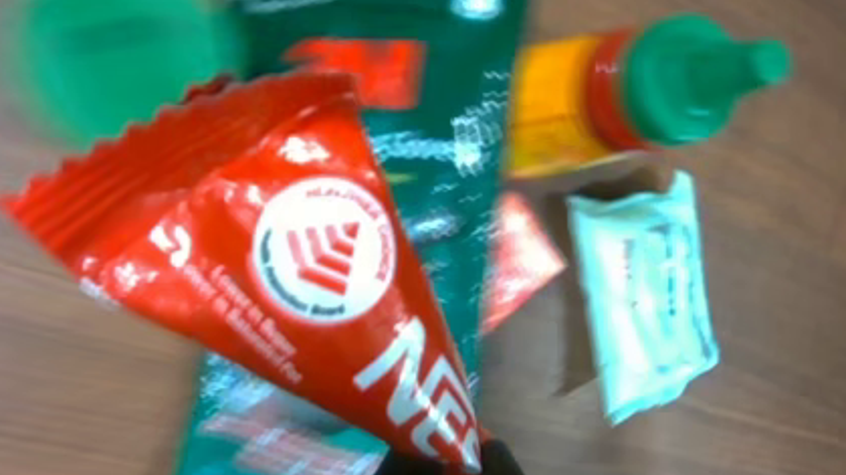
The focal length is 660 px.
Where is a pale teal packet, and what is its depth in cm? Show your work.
Position in the image: (637, 233)
Opposite edges: (630, 197), (666, 402)
Size in pixels = √((666 - 630)² + (402 - 197)²) = 208 px
Physical size ≈ 11.6 cm
Depth = focal length · physical size / size in pixels = 660 · 11.6 / 208 = 36.8 cm
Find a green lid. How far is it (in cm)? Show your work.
Position in the image: (695, 69)
Opposite edges: (663, 23), (730, 114)
Size in pixels = √((730 - 663)² + (114 - 23)²) = 113 px
Physical size ≈ 3.7 cm
Depth = focal length · physical size / size in pixels = 660 · 3.7 / 113 = 21.6 cm
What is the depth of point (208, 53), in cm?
28.2
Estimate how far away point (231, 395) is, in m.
0.293
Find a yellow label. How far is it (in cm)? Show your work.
Position in the image: (556, 144)
Opposite edges: (547, 43), (563, 171)
Size in pixels = √((563 - 547)² + (171 - 43)²) = 129 px
Physical size ≈ 5.2 cm
Depth = focal length · physical size / size in pixels = 660 · 5.2 / 129 = 26.6 cm
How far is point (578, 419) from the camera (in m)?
0.381
